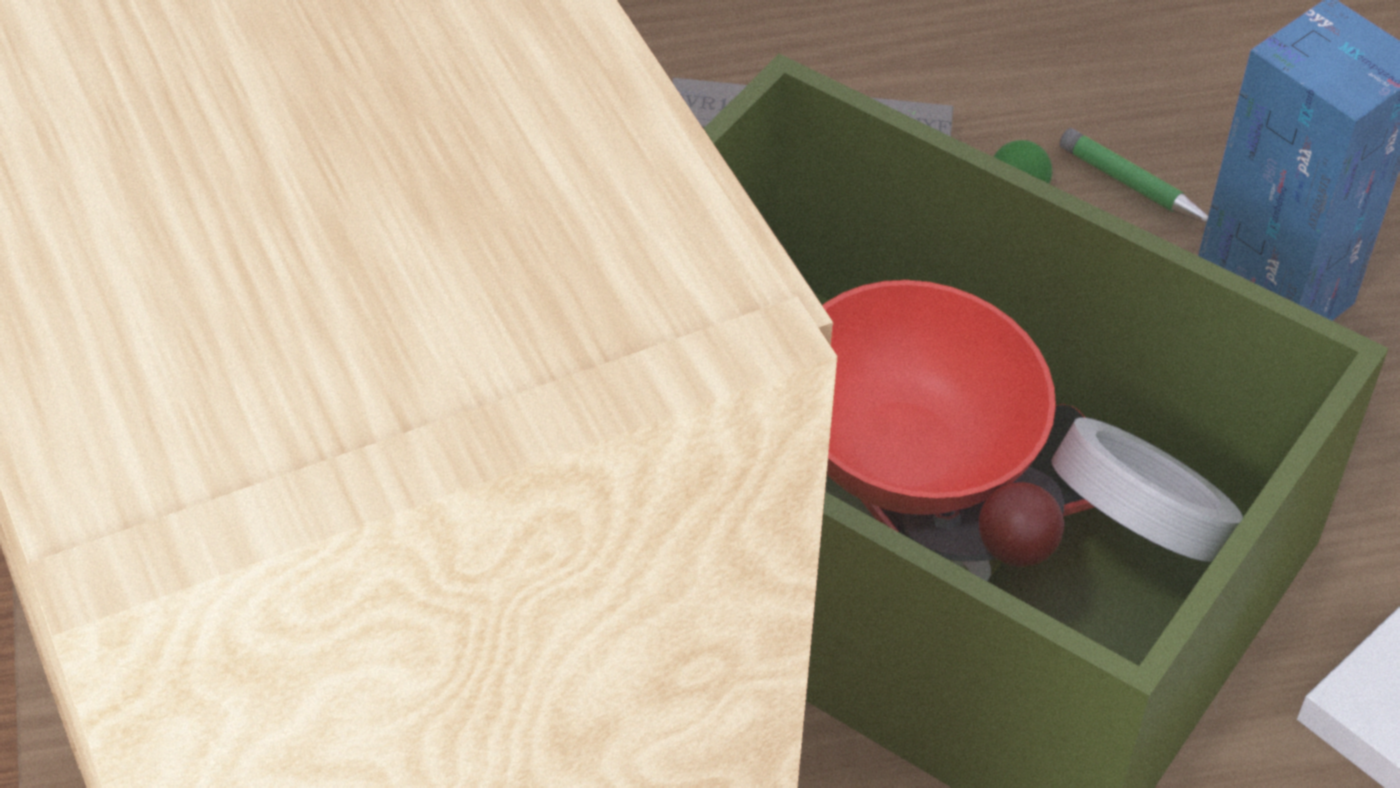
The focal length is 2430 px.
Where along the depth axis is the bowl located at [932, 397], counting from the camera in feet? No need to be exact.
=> 4
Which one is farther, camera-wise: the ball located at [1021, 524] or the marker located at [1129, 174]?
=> marker
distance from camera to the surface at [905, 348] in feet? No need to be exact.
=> 4
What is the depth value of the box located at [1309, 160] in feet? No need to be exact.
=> 4
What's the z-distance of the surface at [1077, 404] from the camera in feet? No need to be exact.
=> 5
